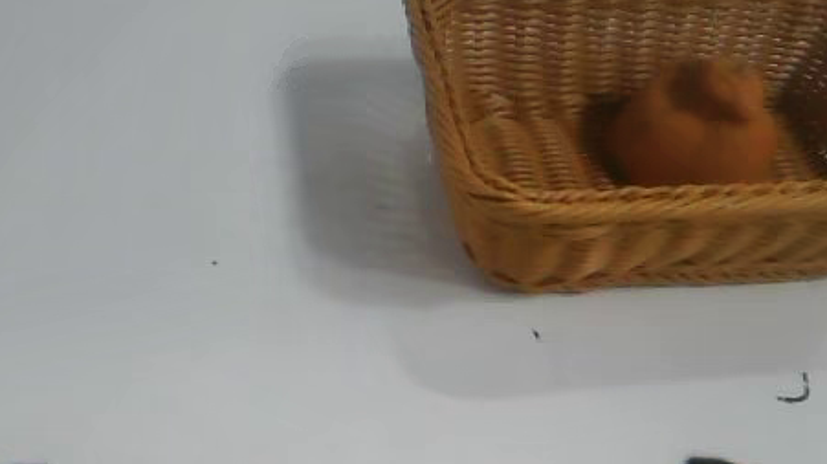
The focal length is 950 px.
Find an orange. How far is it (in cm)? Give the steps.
Location: (690, 123)
Edge pixels: (613, 121), (774, 121)
Span in the image = 774 − 613 = 161 px
Real span ≈ 8.0 cm
Distance from the camera = focal length × real span / span in the image = 950 × 8.0 / 161 = 47.2 cm
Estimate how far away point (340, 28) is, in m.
0.614
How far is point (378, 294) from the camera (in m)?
0.472
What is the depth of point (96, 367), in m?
0.433
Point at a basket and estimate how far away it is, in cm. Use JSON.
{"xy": [661, 226], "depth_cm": 41.5}
